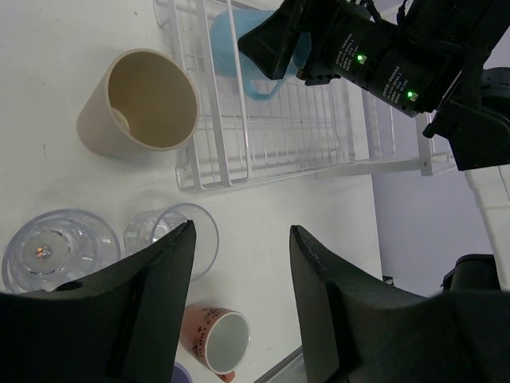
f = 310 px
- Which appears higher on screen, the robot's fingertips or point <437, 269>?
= the robot's fingertips
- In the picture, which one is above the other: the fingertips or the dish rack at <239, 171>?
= the dish rack at <239, 171>
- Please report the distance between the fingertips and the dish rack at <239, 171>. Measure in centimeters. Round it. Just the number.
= 36
